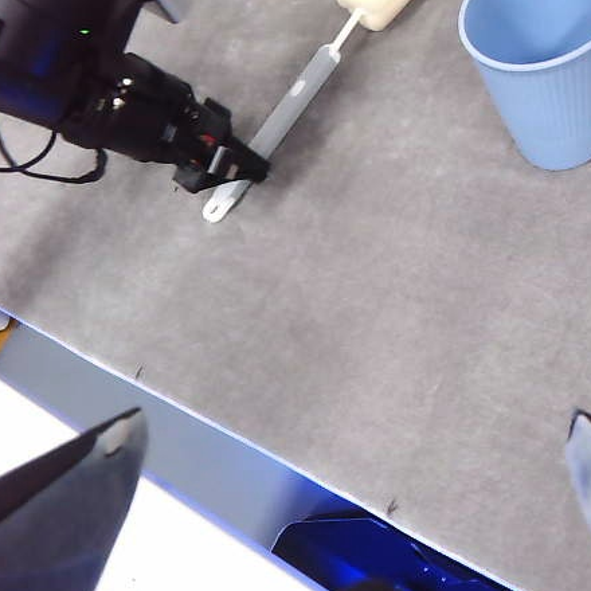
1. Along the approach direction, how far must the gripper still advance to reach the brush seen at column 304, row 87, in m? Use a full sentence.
The forward distance from the fingertips along the gripper's pointing direction to the brush seen at column 304, row 87 is 0.393m.
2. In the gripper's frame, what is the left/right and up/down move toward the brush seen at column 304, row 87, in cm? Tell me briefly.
It's 4.4cm left and 6.0cm up in the gripper's frame.
